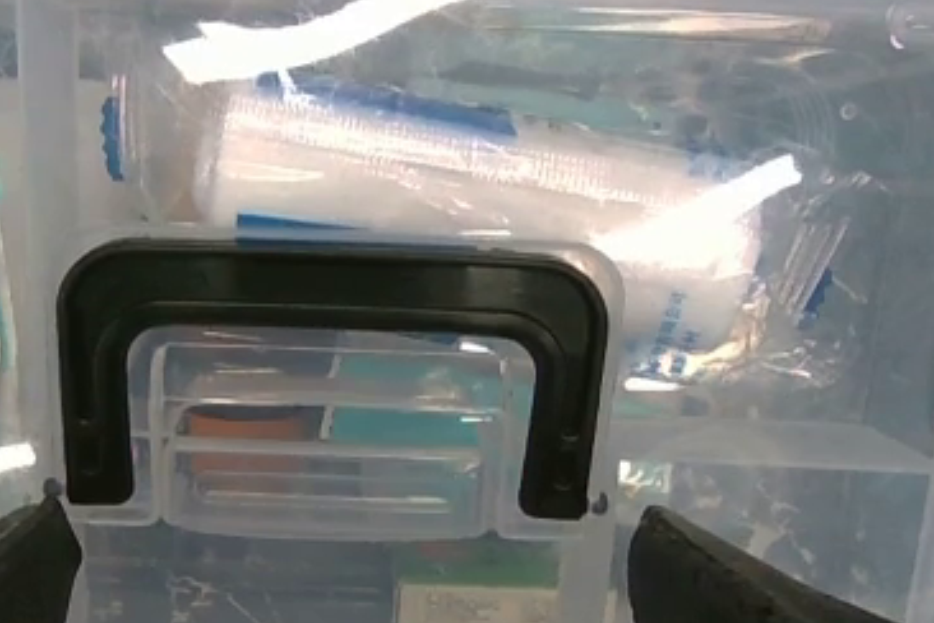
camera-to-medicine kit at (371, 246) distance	139 millimeters
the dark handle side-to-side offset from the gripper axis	30 millimeters to the left
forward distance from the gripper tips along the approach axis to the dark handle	21 millimeters
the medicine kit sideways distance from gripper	4 millimeters to the right
